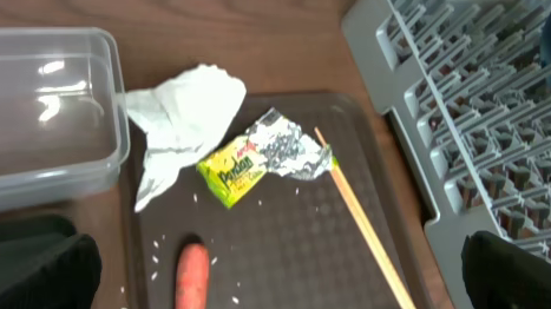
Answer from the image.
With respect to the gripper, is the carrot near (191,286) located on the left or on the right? left
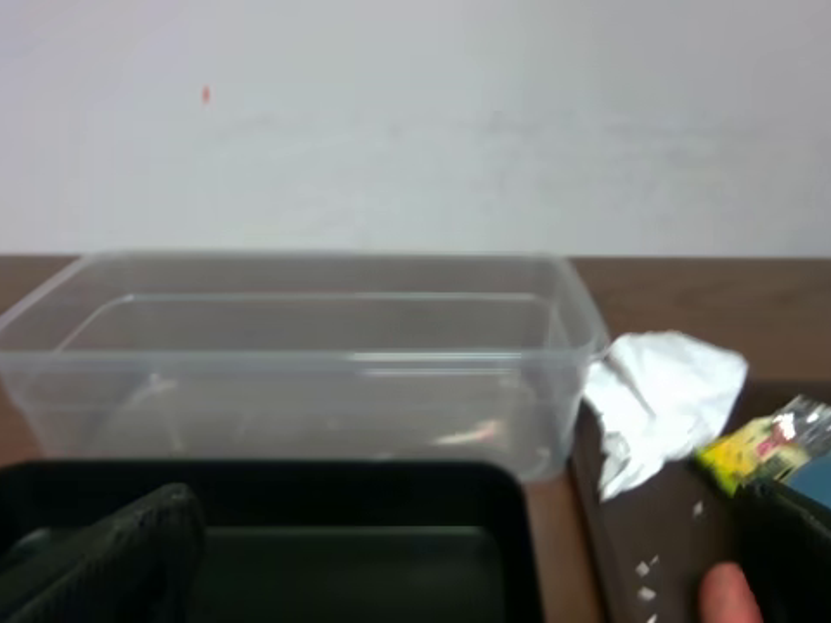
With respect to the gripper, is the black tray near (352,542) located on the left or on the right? left
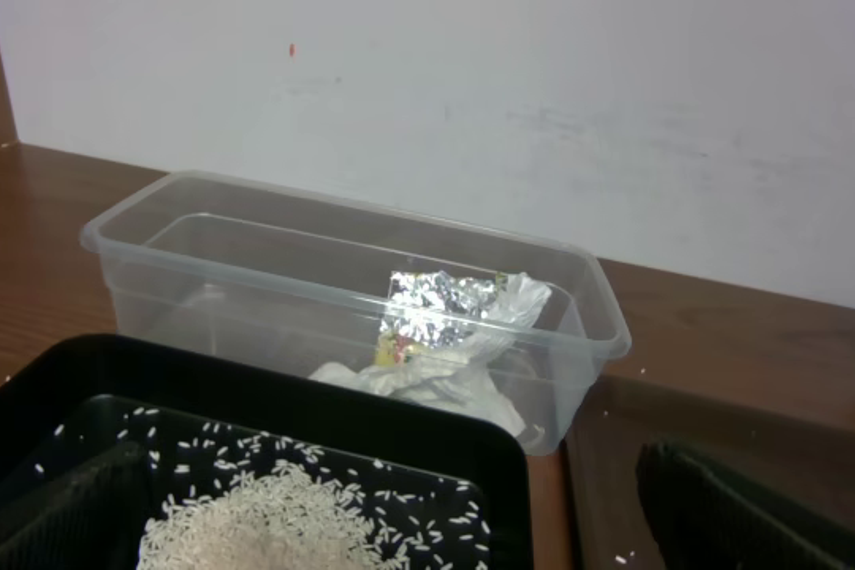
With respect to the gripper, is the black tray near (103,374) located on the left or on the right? left
